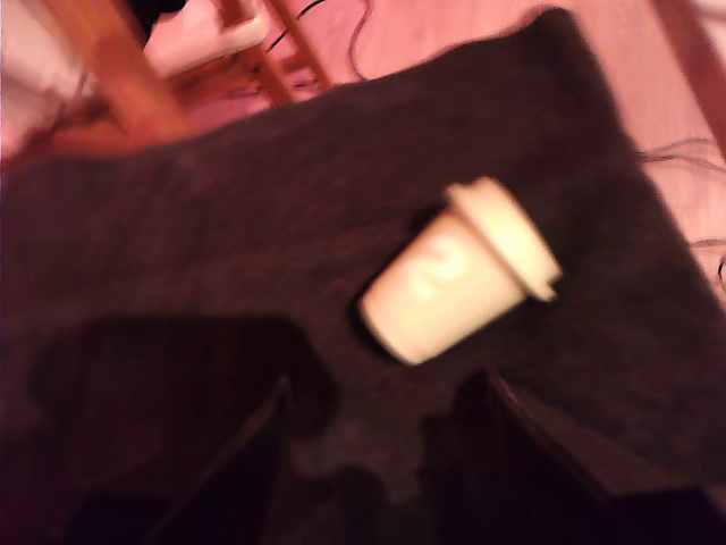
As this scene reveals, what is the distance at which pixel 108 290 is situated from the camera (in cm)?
16.5

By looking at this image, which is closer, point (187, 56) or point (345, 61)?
point (187, 56)

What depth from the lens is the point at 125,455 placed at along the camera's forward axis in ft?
0.479

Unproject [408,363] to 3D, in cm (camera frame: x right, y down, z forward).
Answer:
(1.1, 2.3, 13.7)

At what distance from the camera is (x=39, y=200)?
0.184m

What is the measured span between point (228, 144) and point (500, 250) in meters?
0.112

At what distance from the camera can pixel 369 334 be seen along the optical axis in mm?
143

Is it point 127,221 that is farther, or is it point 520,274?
point 127,221

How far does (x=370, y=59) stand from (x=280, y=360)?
1.160m

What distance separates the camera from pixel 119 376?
0.506 feet

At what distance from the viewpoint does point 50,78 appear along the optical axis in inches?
12.71

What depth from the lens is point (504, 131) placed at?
157 mm

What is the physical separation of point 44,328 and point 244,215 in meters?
0.072

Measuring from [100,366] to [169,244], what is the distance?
0.043 metres

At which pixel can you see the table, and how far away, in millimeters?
[203, 249], 165 millimeters

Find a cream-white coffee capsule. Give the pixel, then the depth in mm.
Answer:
[459,274], 121 mm

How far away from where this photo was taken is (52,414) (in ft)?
0.505

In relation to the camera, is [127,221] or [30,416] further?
[127,221]

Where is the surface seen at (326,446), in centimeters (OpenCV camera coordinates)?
(-1.1, 4.5, 13.5)
